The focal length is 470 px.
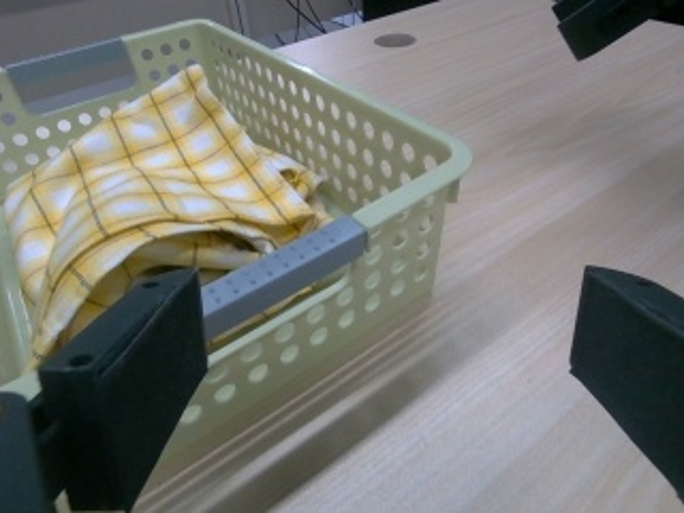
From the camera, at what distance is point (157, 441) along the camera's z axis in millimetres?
78

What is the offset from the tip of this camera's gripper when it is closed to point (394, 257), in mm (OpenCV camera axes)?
(11, -7, 89)

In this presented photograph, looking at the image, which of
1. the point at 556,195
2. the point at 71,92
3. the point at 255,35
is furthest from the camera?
the point at 255,35

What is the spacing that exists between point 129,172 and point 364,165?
0.134 meters

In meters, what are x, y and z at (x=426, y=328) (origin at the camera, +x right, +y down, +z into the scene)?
(0.042, 0.035, 0.228)

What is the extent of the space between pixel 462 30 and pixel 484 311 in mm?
449

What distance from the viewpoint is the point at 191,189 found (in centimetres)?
25.1

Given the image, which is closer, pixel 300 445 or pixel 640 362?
pixel 640 362

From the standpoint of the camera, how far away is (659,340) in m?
0.071

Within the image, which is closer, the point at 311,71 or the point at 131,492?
the point at 131,492

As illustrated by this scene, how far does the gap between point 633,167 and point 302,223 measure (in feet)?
0.781

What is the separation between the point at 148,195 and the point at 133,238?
4.6 centimetres

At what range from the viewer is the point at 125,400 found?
68 millimetres

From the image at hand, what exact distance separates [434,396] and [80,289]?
149mm

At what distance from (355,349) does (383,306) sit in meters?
0.025

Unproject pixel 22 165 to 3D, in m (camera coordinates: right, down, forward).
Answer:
(-0.232, -0.066, 0.340)

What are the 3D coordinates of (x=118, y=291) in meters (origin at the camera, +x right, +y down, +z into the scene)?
(-0.094, 0.015, 0.197)

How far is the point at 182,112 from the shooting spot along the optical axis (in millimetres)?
315

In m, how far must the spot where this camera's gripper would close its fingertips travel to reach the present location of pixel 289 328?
0.083

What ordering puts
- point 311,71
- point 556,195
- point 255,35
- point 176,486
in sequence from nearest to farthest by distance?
point 176,486, point 311,71, point 556,195, point 255,35

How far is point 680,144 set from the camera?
0.334 m

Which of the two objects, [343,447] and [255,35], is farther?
[255,35]

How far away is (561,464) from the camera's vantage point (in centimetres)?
17.5

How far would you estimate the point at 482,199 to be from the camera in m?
0.302

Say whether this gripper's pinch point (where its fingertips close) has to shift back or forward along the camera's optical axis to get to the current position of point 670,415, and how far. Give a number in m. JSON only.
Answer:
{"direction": "back", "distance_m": 0.044}

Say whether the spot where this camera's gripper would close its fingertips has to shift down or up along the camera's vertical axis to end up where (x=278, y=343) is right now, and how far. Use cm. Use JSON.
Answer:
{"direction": "down", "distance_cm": 2.7}

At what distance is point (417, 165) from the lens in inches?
8.49
